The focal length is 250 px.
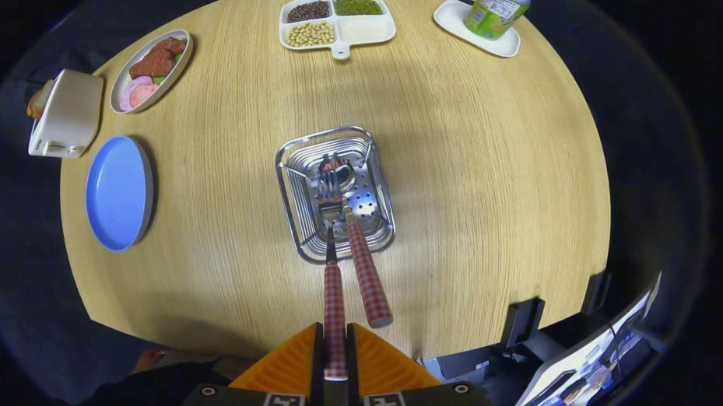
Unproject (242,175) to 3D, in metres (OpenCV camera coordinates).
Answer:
(-0.144, -0.041, 0.286)

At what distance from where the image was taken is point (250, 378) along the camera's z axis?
0.07m

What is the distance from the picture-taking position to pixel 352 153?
27.1 cm

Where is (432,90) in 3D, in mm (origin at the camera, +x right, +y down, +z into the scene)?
(88, -156, 274)

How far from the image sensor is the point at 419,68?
0.27 m

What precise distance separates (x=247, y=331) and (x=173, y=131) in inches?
14.09

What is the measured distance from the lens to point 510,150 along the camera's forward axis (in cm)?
27.2

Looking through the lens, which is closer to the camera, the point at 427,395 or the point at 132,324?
the point at 427,395

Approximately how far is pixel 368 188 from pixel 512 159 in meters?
0.18

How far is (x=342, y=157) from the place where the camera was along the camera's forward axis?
26.9 cm

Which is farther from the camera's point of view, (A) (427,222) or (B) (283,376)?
(A) (427,222)

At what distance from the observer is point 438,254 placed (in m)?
0.28

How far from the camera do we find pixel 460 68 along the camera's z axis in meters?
0.27

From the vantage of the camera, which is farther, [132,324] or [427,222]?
[132,324]

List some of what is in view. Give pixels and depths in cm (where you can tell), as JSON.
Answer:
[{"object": "blue plate", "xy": [119, 191], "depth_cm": 28.3}, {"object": "silver wire holder", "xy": [298, 168]}, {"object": "red-and-white checked fork handle", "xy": [335, 323], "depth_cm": 12.2}, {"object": "matching checked spoon handle", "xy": [368, 277]}]

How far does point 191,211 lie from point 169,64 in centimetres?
29.3

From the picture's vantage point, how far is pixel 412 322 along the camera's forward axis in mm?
288

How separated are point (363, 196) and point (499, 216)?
166 mm
